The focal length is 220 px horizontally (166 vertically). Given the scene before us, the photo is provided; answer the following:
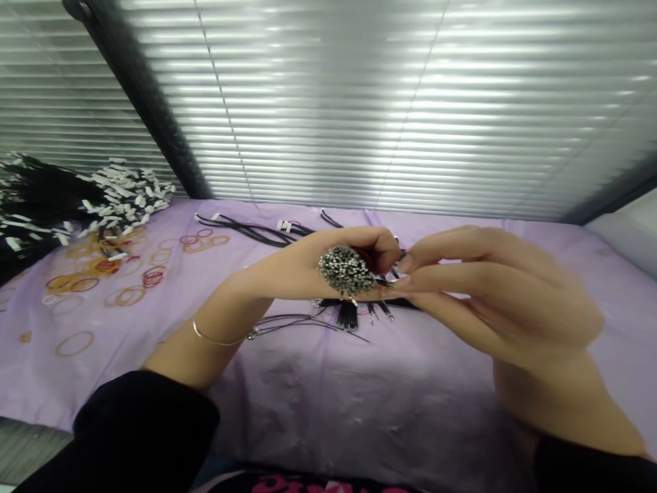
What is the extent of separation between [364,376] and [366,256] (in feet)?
0.843

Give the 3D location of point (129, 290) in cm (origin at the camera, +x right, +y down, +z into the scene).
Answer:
(-35.9, 10.6, 36.2)

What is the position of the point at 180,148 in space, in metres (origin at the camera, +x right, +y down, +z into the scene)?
(-0.374, -0.327, 0.512)

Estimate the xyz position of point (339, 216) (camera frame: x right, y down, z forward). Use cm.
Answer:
(2.7, -10.6, 57.4)

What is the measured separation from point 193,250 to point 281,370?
1.163 feet

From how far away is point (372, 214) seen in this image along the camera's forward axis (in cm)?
57.2

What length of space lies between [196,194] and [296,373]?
0.644 meters

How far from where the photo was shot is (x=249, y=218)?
0.530 m

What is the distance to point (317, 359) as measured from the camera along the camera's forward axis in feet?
0.973

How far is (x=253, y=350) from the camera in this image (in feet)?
0.981

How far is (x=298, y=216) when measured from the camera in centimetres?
55.7

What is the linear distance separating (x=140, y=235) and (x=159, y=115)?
13.94 inches

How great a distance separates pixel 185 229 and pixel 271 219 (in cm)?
21.1

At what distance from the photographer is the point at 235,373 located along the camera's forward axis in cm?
27.4

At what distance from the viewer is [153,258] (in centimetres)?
42.4

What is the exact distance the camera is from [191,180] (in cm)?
58.2

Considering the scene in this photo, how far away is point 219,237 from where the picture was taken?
49.1cm
